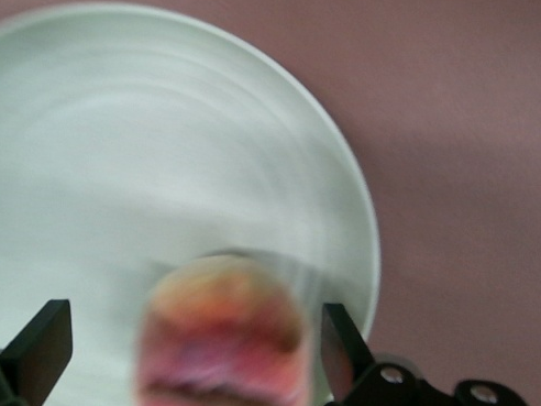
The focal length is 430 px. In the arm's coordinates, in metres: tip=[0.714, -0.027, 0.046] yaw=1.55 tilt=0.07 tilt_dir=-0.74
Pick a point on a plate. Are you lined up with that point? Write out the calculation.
Plate: at (91, 146)
Spot straight below the gripper: (200, 311)
Error right in the image ~ -0.054 m
Error up in the image ~ 0.059 m
Image right, in the arm's axes = (cos(yaw), sin(yaw)) = (cos(1.55), sin(1.55)) = (0.021, 1.000)
Image up, in the arm's axes = (-sin(yaw), cos(yaw)) = (-1.000, 0.021)
Move = error right * image right + error up * image up = -0.054 * (0.021, 1.000) + 0.059 * (-1.000, 0.021) = (-0.060, -0.053) m
Goal = tip + move = (0.714, -0.027) + (-0.060, -0.053) = (0.654, -0.080) m
Distance to move = sqrt((-0.060)**2 + (-0.053)**2) = 0.080 m
Lined up (within 0.02 m)? 0.080 >= 0.02, so no
